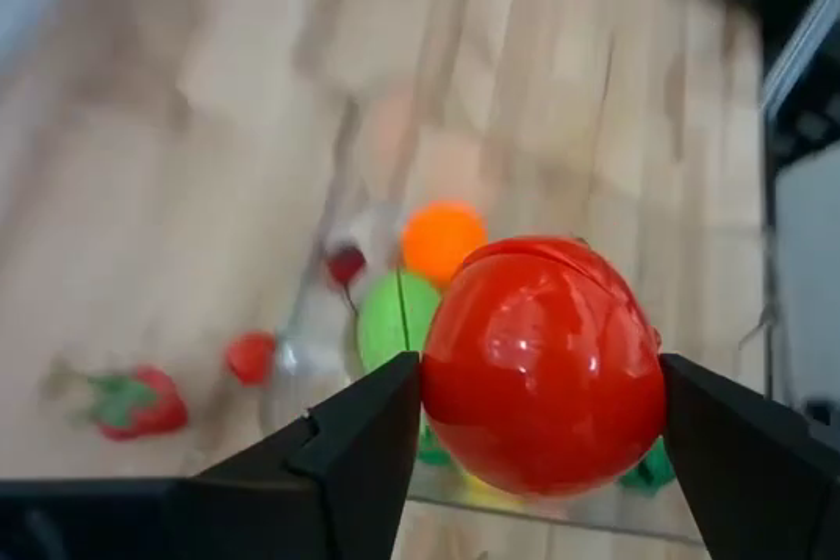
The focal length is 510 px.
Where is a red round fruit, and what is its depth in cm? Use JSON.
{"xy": [545, 368], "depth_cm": 9.5}
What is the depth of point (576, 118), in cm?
39.5
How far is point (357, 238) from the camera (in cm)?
29.6
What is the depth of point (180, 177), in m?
0.26
